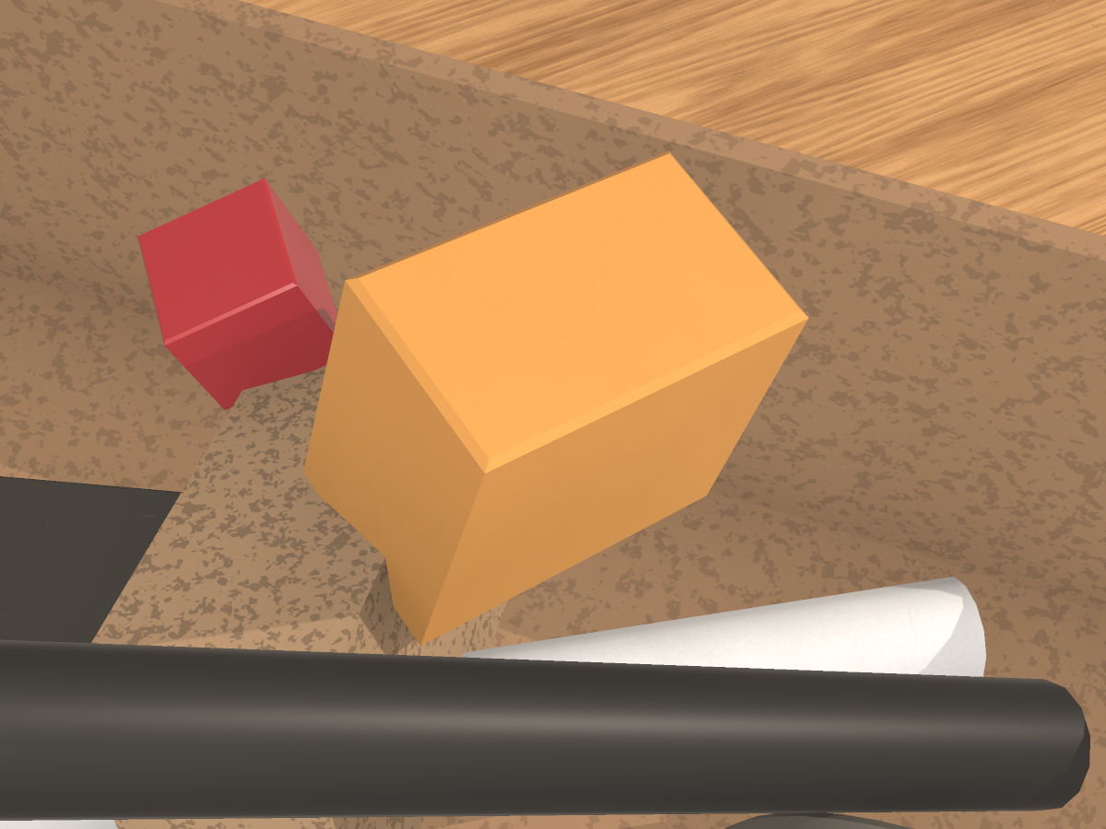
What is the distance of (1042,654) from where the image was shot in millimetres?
420

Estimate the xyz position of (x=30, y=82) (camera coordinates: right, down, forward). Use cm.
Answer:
(-11.8, -7.5, 40.7)

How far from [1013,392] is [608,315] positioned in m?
0.121

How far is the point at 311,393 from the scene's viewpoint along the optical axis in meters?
0.352

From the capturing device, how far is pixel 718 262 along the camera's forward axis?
303 mm

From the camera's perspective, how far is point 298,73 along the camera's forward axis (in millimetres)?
373

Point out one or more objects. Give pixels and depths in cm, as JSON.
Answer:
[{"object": "block", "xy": [543, 387], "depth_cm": 28.0}]

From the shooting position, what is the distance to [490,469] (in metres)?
0.271

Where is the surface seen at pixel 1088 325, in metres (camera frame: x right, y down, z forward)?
(0.104, -0.017, 0.351)

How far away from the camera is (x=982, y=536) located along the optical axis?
41.9cm

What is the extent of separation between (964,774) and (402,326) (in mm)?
131

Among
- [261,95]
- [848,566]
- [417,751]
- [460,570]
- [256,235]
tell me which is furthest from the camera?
[848,566]

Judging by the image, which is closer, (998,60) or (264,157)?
(264,157)

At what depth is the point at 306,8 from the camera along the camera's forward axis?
1.775 feet

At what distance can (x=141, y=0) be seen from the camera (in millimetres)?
372

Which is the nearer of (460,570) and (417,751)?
(417,751)

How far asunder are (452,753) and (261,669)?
32mm

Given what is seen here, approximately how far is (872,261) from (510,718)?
0.131 metres
